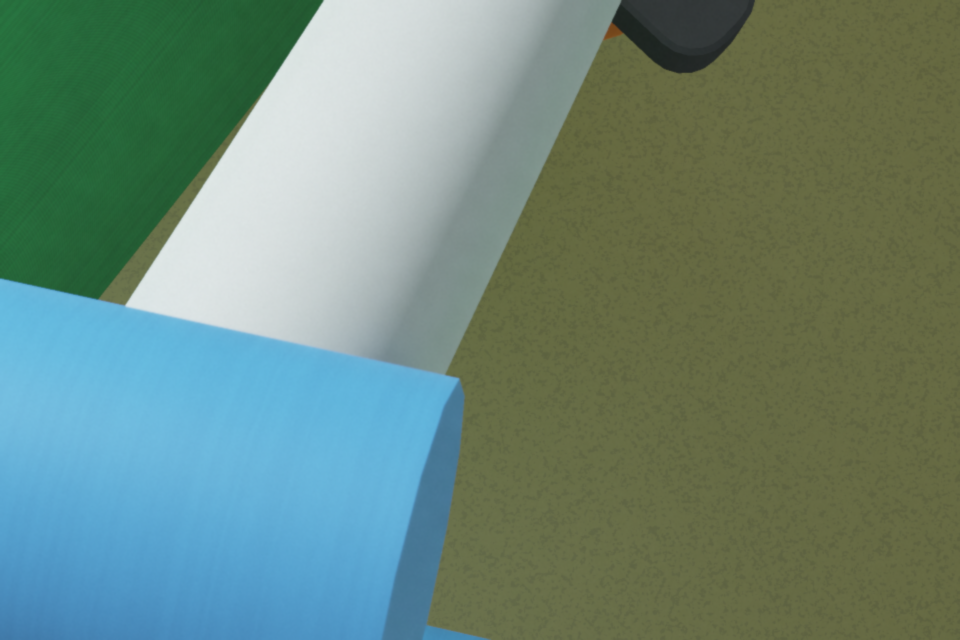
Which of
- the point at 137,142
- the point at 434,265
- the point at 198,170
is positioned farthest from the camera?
the point at 198,170

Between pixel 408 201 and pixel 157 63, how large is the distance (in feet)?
1.457

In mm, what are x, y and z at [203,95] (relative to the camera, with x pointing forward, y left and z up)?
(941, 97, 79)

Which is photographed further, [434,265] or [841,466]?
[841,466]

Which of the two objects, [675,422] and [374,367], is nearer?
[374,367]

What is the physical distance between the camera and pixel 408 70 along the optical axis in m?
0.486

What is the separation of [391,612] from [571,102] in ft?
0.559

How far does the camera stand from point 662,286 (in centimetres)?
95.9

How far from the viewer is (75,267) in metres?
0.921

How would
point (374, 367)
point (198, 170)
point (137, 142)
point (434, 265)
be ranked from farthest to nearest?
point (198, 170)
point (137, 142)
point (434, 265)
point (374, 367)

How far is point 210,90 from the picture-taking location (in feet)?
3.099

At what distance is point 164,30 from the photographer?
0.880 meters

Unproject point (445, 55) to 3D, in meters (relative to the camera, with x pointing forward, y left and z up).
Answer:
(0.493, 0.006, 0.049)

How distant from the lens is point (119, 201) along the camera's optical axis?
0.925 metres

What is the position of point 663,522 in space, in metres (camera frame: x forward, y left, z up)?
(0.922, -0.063, -0.070)

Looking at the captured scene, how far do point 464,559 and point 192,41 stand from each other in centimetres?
19.9

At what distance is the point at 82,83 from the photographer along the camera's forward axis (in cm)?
84.5

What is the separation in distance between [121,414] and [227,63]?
56.4 centimetres

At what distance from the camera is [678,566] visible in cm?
91.6

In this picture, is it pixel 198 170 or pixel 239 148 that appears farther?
pixel 198 170

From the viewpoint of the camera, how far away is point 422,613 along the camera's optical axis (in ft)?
1.440

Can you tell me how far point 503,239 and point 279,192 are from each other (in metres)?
0.055
